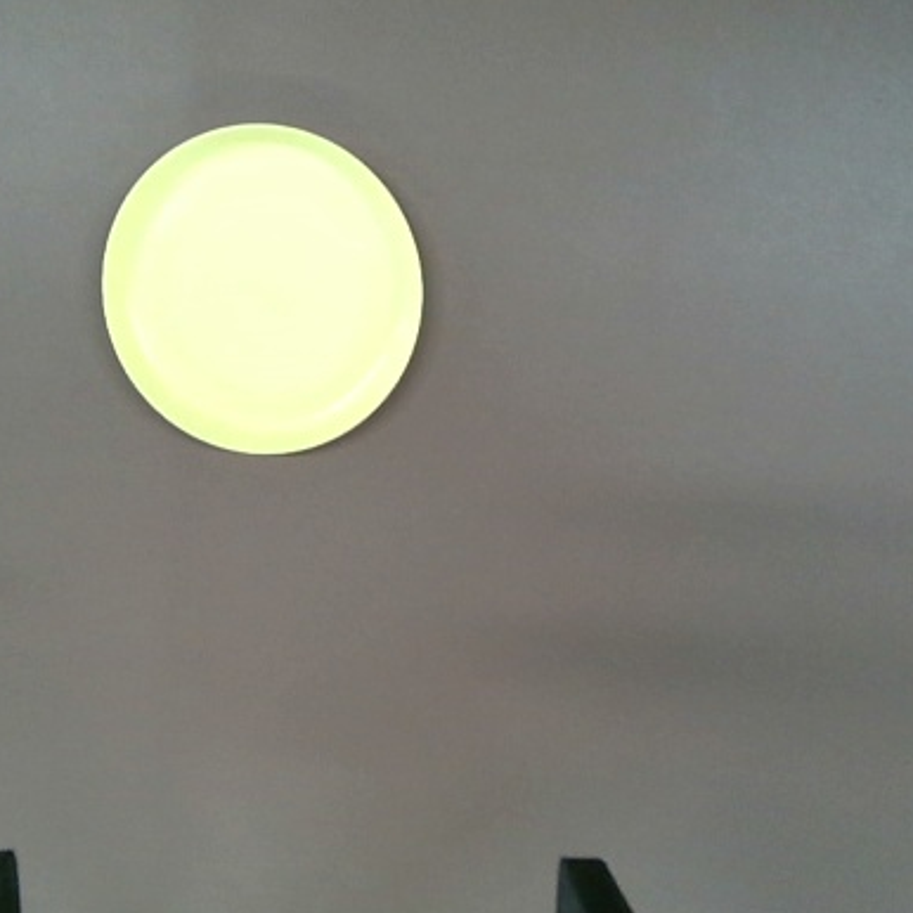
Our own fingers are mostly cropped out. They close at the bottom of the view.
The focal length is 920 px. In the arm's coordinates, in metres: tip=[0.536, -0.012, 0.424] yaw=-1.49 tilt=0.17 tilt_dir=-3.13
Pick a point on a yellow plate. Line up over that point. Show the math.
Yellow plate: at (261, 285)
Where the gripper would land: (341, 452)
Error right in the image: about -0.046 m
Error up in the image: about 0.101 m
Image right, in the arm's axes = (cos(yaw), sin(yaw)) = (cos(-1.49), sin(-1.49)) = (0.081, -0.997)
Image up, in the arm's axes = (-sin(yaw), cos(yaw)) = (0.997, 0.081)
Move = error right * image right + error up * image up = -0.046 * (0.081, -0.997) + 0.101 * (0.997, 0.081) = (0.097, 0.054) m
New position = tip + move = (0.536, -0.012) + (0.097, 0.054) = (0.633, 0.042) m
Length of the move = sqrt(0.097^2 + 0.054^2) = 0.111 m
Lined up before the move (within 0.02 m)? 0.111 >= 0.02, so no
